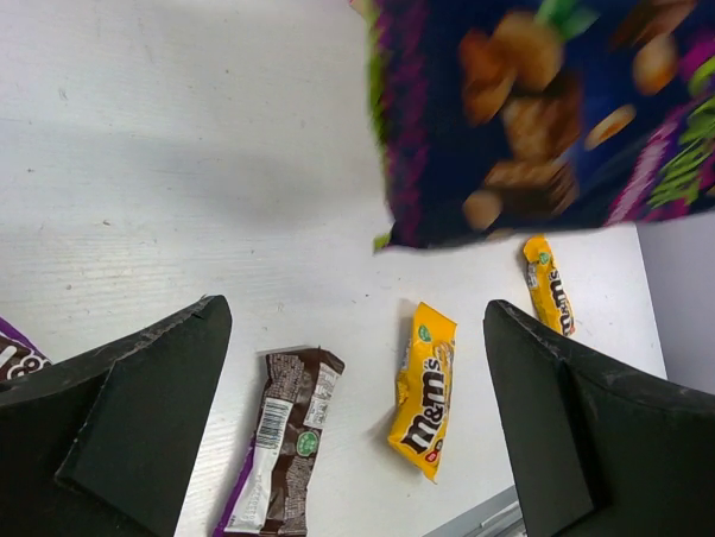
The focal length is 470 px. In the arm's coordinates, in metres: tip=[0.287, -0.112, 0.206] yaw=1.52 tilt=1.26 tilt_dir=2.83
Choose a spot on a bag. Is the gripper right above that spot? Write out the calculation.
Bag: at (548, 98)
Where the gripper would land: (174, 348)
Error right in the picture ≈ 0.064 m
Error up in the picture ≈ 0.085 m
Picture right, in the arm's axes = (cos(yaw), sin(yaw)) = (cos(1.52), sin(1.52)) = (0.051, 0.999)
Picture up, in the arm's axes = (-sin(yaw), cos(yaw)) = (-0.999, 0.051)
Move = error right × picture right + error up × picture up = 0.064 × (0.051, 0.999) + 0.085 × (-0.999, 0.051) = (-0.082, 0.068) m
New position = tip + move = (0.287, -0.112) + (-0.082, 0.068) = (0.205, -0.044) m
Length of the move = √((-0.082)² + 0.068²) = 0.107 m
Lined up (within 0.02 m)? 0.107 ≥ 0.02, so no
